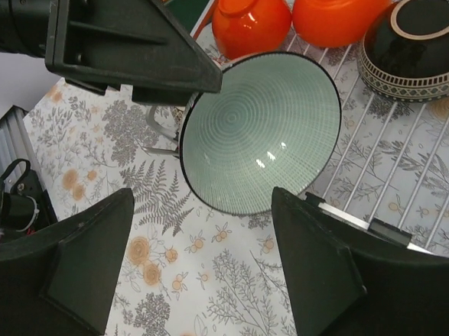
**Question:** In which direction, right or left, would the black patterned bowl at 411,46 travel across the frame if it were taken away from the middle?
A: left
B: right
**Answer:** B

**Question:** A hand reaching in from which edge of the photo is less likely to knock the rack at 388,160, right or left?
A: right
B: left
**Answer:** B

